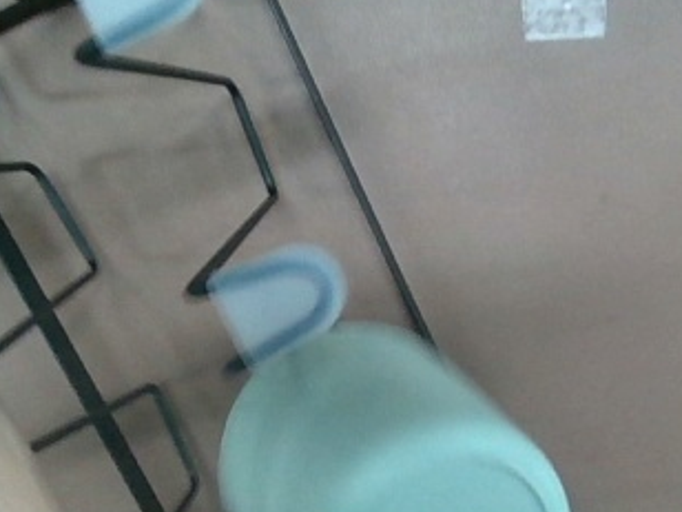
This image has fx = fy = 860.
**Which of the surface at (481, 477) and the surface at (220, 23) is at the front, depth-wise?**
The surface at (481, 477)

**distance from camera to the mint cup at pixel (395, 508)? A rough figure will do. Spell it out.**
Seventeen centimetres

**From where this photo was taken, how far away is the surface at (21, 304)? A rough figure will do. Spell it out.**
Thirty-five centimetres

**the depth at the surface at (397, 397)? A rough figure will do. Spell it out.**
Twenty centimetres

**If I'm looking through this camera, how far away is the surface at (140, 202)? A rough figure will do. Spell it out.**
Thirty-three centimetres

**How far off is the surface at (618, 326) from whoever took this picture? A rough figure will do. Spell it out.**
Thirty-two centimetres

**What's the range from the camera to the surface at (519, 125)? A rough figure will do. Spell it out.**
Thirty-one centimetres

